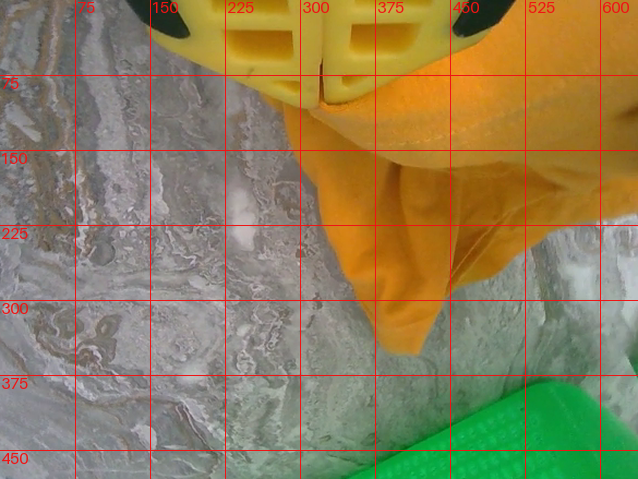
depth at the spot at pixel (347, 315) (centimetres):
24.1
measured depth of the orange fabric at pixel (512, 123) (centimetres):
11.9
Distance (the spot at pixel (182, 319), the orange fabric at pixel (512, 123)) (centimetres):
18.8
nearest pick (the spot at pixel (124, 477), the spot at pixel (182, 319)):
spot at pixel (182, 319)
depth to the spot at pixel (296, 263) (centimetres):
22.0
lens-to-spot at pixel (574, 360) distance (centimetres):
28.0
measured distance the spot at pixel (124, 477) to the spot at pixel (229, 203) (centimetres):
23.8
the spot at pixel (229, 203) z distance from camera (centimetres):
19.9
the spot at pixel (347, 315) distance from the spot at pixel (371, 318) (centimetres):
2.7
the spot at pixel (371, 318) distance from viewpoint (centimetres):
21.6
